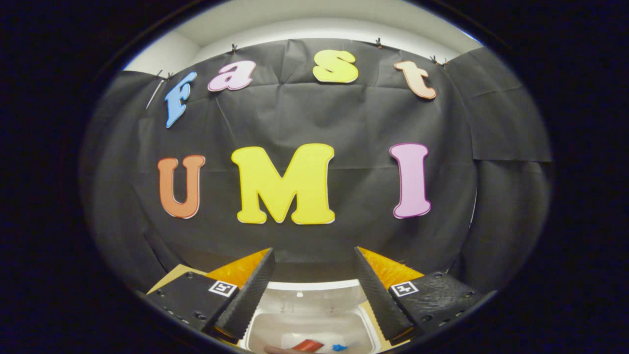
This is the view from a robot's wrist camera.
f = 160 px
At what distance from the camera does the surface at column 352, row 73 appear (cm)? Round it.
Its depth is about 52 cm.
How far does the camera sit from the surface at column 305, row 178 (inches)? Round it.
The depth is 20 in.
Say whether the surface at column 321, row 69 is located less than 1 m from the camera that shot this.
yes
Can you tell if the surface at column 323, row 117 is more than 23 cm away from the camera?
yes
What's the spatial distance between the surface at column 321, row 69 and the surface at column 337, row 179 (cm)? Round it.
Looks like 53 cm.
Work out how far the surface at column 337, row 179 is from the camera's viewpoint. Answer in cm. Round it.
I'd say 52 cm.
